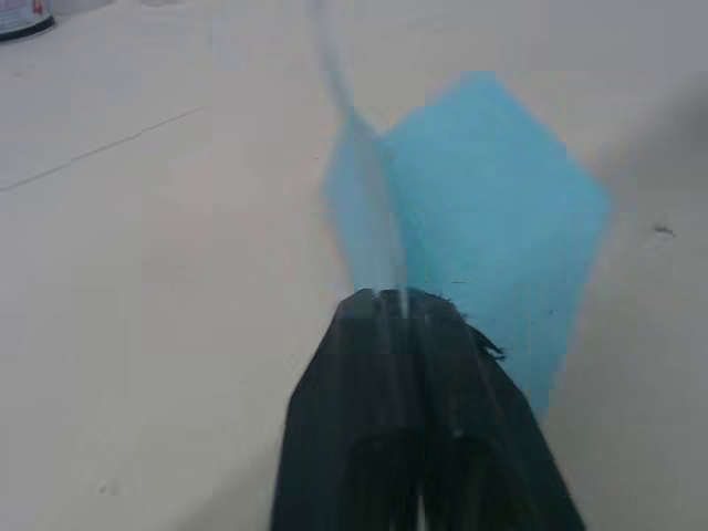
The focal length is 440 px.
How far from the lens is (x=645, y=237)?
0.475 ft

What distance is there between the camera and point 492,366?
6.8 cm

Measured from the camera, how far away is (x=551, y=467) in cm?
5.8

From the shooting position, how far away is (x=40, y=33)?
1.492 feet

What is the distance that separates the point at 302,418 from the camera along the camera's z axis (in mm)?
61

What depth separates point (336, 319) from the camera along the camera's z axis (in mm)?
74

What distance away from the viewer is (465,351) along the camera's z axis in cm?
6.7
